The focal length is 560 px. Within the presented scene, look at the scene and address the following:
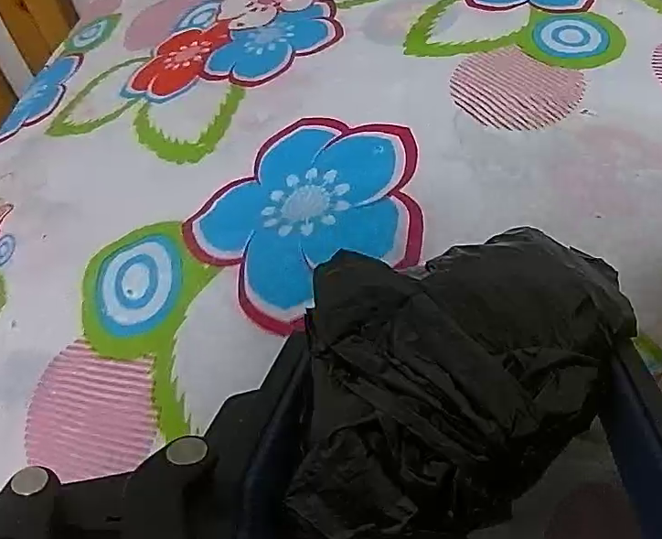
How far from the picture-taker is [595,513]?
0.113 m

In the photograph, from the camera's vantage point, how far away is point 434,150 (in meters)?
0.194

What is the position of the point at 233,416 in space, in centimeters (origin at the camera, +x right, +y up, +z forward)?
(-1.6, -2.4, 8.9)

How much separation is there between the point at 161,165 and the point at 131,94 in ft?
0.242

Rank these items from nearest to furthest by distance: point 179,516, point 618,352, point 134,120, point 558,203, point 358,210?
1. point 179,516
2. point 618,352
3. point 558,203
4. point 358,210
5. point 134,120

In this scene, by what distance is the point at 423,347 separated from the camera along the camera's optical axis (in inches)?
3.69

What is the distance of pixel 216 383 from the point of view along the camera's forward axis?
163mm

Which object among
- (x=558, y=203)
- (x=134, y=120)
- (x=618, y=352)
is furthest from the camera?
(x=134, y=120)

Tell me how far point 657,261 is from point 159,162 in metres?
0.196

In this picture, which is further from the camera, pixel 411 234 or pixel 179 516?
pixel 411 234

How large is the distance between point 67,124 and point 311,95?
14.6cm

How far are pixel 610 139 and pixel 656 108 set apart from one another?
27mm

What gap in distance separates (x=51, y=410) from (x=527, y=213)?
0.172m

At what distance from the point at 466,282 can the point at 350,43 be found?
0.603 ft

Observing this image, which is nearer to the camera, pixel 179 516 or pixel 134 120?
pixel 179 516

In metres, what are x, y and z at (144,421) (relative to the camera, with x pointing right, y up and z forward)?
(-0.058, -0.047, 0.162)

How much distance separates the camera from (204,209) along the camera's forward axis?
0.207 meters

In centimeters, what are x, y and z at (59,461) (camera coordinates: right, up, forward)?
(-9.0, -6.3, 16.1)

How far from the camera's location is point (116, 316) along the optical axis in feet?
0.618

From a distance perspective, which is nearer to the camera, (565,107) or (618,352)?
(618,352)

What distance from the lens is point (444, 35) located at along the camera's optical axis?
0.236 m

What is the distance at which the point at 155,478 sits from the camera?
0.075m

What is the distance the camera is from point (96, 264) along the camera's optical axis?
206mm
